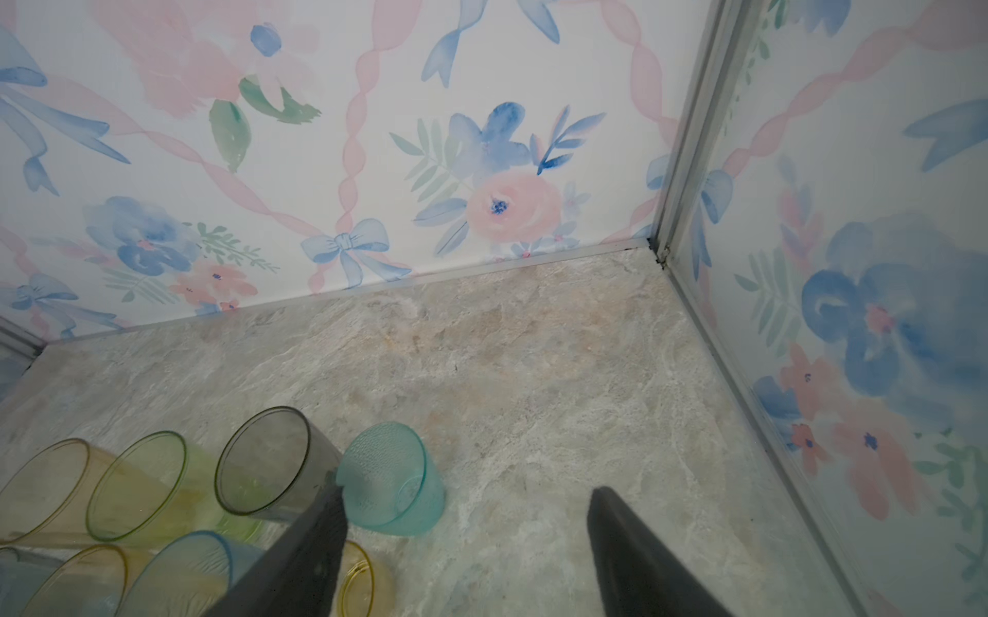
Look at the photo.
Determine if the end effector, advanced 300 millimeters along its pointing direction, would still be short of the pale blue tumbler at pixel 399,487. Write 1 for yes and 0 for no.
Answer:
0
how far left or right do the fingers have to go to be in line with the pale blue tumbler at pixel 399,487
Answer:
Left by 64 millimeters.
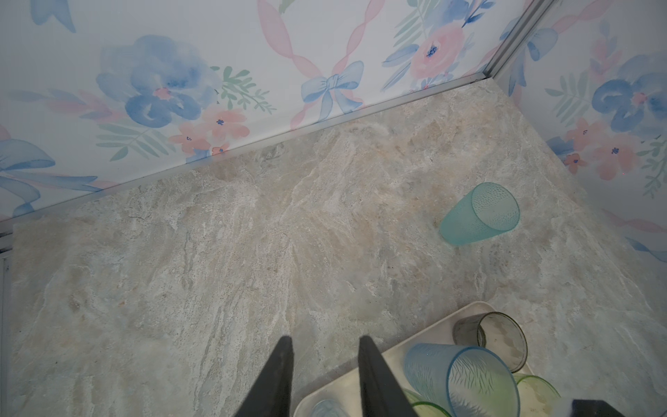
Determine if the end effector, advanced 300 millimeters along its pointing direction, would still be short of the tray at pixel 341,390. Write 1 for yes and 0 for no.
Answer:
0
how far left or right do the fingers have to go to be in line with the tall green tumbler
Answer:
Right by 241 millimeters.
